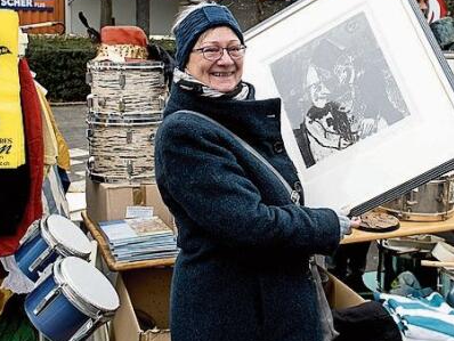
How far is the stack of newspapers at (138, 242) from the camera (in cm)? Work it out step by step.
Opposite edges: (107, 242), (176, 236)
Physical size ≈ 28.8 cm
Size in pixels = √((176 − 107)² + (242 − 236)²) = 69 px
Focal length ≈ 670 px
Depth = focal length × physical size / size in pixels = 670 × 28.8 / 69 = 279.7 cm
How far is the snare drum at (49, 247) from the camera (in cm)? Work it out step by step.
Opposite edges: (16, 265), (87, 235)
Physical size ≈ 28.5 cm
Size in pixels = √((87 − 16)² + (265 − 235)²) = 77 px
Depth = focal length × physical size / size in pixels = 670 × 28.5 / 77 = 248.0 cm
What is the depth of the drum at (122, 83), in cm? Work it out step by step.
Opposite edges: (87, 83), (166, 84)
Physical size ≈ 39.1 cm
Size in pixels = √((166 − 87)² + (84 − 83)²) = 79 px
Depth = focal length × physical size / size in pixels = 670 × 39.1 / 79 = 331.6 cm
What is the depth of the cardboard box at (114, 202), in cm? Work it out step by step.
Opposite edges: (85, 200), (143, 200)
Physical size ≈ 28.3 cm
Size in pixels = 143 − 85 = 58 px
Depth = focal length × physical size / size in pixels = 670 × 28.3 / 58 = 326.9 cm
